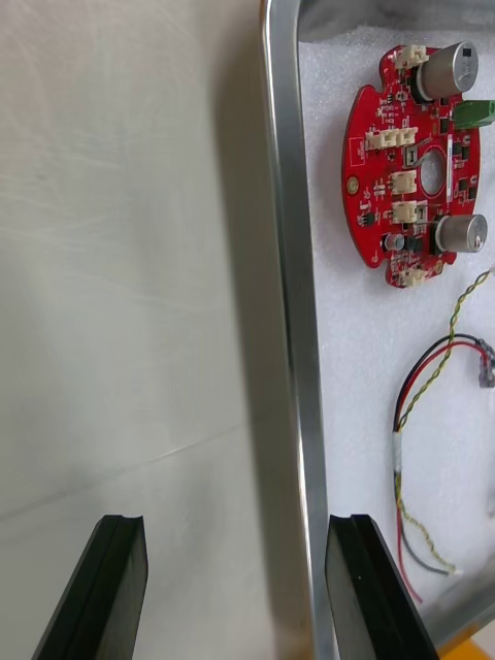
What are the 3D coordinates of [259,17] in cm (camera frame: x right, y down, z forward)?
(0.7, -10.0, 12.9)

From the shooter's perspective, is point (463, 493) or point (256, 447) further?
point (463, 493)

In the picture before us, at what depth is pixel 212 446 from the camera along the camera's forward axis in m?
0.173

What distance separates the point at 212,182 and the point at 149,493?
124 mm

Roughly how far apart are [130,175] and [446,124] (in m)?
0.140

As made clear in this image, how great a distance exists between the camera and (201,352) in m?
0.160

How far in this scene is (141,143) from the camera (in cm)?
13.2

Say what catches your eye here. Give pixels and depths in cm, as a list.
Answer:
- round red circuit board (414, 186): 17.1 cm

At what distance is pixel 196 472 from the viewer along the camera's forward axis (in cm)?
17.3

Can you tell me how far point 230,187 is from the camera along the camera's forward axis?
0.490 feet

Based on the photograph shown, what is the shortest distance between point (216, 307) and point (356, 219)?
0.226ft

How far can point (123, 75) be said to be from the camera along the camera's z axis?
0.411 ft

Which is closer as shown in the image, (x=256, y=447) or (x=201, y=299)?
(x=201, y=299)

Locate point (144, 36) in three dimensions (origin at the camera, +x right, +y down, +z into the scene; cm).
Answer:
(-2.9, -9.1, 12.5)

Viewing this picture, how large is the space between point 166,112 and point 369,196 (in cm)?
8.7

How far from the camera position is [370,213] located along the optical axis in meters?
0.170

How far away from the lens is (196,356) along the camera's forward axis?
0.160m

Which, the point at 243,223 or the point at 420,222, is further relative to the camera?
the point at 420,222
